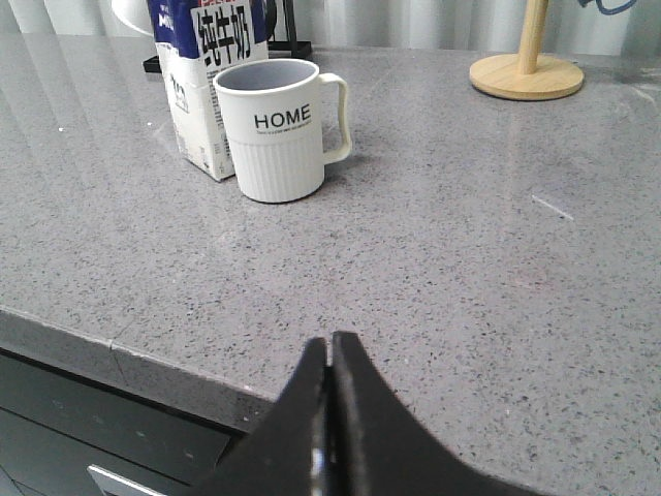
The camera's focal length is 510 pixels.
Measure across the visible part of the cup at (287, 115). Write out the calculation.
True size ≈ 11.6 cm
Endpoints: (273, 59), (307, 196)
Size in the image = sqrt((307 - 273)^2 + (196 - 59)^2) = 141 px
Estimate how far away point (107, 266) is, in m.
0.373
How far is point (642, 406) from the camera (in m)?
0.247
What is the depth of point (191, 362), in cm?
29.1
